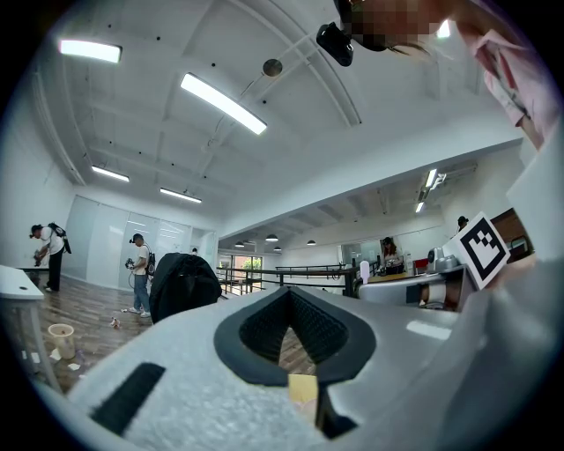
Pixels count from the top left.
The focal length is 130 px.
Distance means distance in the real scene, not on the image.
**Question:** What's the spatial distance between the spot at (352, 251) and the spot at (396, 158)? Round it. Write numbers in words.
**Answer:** Four hundred forty centimetres.

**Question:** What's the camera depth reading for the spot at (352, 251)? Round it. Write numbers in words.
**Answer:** Five hundred seven centimetres.

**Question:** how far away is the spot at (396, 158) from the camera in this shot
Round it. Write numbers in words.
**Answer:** One hundred thirty-nine centimetres.

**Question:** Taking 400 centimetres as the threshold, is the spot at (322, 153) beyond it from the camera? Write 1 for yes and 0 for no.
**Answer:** 0

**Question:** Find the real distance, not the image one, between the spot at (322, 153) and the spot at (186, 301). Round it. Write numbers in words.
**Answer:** Two hundred seventy-two centimetres.

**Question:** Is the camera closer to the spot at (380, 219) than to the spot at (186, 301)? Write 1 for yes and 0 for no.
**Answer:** 0

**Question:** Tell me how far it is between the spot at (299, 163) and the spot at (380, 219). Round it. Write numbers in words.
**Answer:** Four hundred forty-one centimetres.

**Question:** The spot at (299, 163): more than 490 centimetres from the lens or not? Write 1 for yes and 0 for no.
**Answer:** 0

